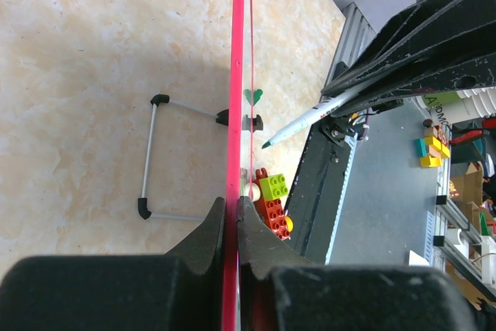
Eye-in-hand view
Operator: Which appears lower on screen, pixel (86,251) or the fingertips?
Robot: pixel (86,251)
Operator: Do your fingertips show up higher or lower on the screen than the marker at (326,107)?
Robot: lower
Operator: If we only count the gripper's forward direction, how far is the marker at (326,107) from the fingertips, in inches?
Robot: 3.3
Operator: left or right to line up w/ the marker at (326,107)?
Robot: right
